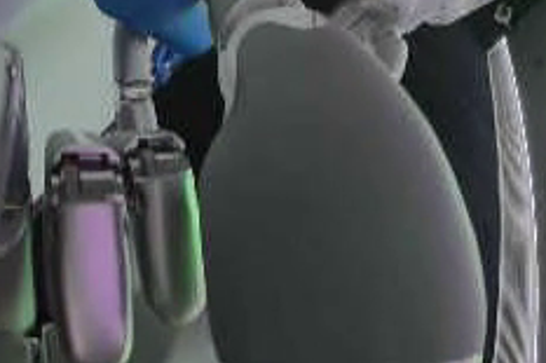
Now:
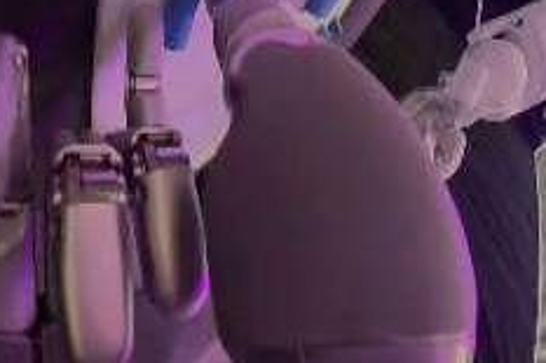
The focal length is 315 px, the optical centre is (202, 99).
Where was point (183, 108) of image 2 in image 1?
[38, 62]
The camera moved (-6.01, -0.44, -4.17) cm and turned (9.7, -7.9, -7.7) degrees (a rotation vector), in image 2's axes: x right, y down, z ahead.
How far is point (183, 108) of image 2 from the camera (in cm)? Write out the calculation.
In image 1: (38, 62)
Lens distortion: too large to triangulate
Depth ≈ 23.1 cm
